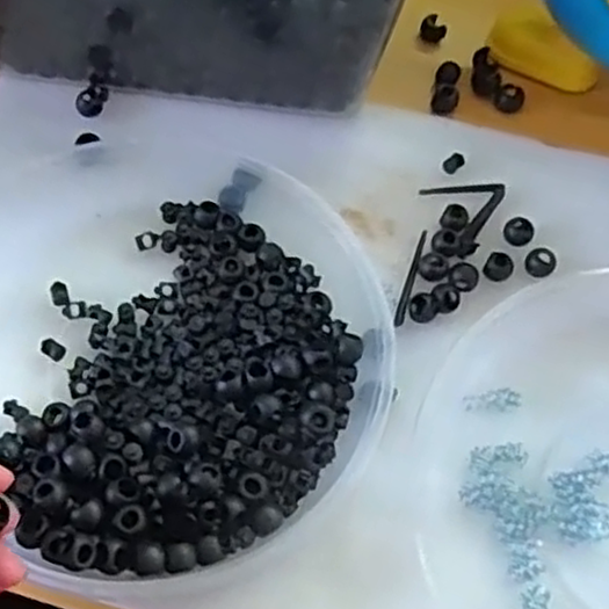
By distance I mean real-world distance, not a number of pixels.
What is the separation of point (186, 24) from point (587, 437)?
0.301 m

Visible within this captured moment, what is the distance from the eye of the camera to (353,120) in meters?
0.508

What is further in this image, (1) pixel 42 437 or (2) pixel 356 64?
(2) pixel 356 64

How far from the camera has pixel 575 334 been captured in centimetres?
43.4

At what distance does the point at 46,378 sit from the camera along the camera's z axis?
0.393 m

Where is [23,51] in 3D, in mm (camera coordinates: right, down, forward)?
(-170, -153, 482)

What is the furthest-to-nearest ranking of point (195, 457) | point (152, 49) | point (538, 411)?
point (152, 49), point (538, 411), point (195, 457)

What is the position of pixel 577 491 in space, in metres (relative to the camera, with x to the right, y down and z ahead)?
(0.127, 0.088, 0.394)

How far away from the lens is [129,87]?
1.618ft

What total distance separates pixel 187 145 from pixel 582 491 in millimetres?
277

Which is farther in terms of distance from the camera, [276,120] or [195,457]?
[276,120]

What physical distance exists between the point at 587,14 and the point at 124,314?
333mm

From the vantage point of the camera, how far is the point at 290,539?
36.2 cm

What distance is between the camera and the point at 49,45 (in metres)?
0.478

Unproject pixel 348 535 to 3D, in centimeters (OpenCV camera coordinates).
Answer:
(2.0, 10.5, 37.0)

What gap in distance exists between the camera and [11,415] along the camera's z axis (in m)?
0.379

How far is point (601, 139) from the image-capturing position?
536 millimetres

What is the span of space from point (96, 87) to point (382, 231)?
196mm

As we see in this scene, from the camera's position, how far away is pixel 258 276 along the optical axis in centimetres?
42.6

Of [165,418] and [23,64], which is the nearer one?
[165,418]

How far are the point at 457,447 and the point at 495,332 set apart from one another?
6.9 cm

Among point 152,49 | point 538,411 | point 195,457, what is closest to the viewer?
point 195,457

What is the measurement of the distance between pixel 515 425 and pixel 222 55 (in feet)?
0.849
